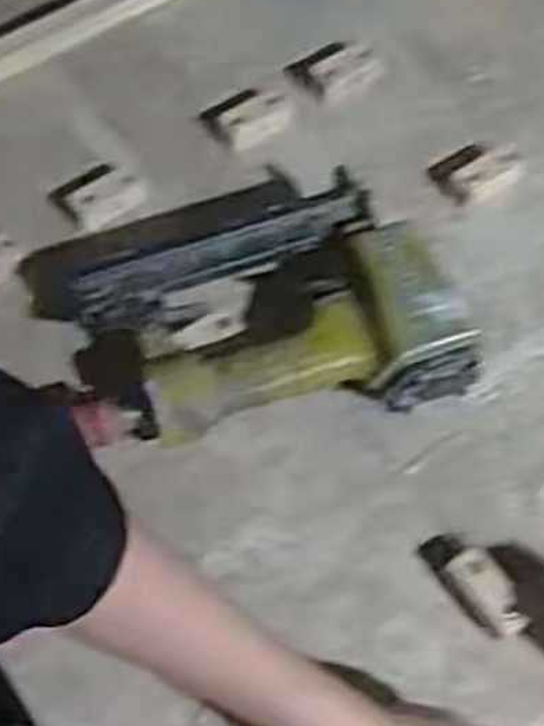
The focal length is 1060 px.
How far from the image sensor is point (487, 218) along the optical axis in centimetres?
73.6

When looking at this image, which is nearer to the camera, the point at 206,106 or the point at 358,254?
the point at 358,254

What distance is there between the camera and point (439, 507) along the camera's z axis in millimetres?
630

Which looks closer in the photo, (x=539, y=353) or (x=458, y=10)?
(x=539, y=353)

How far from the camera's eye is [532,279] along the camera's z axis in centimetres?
71.8

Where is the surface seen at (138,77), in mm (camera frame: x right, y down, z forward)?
(-98, -207, 783)

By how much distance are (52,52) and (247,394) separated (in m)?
0.33

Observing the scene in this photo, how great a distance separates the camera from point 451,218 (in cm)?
73.9

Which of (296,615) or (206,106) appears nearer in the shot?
(296,615)

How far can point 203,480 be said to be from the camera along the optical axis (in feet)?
2.07

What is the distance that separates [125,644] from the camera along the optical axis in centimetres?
45.4

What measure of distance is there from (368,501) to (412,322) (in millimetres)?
109

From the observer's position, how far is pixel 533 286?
715mm

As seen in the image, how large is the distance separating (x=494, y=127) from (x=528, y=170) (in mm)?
49

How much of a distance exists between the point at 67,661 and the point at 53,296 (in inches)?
9.92

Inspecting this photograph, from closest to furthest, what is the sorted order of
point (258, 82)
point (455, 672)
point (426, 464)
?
point (455, 672) → point (426, 464) → point (258, 82)

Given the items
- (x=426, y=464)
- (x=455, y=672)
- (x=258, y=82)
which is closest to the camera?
(x=455, y=672)

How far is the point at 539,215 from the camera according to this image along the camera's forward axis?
734 millimetres

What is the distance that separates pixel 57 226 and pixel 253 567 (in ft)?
0.91

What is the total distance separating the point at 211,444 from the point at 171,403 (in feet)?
0.15

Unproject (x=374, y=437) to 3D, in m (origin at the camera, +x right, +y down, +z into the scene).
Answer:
(0.062, 0.046, 0.650)

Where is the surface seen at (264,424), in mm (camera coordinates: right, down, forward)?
(-5, 37, 644)

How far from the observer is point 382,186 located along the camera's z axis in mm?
752
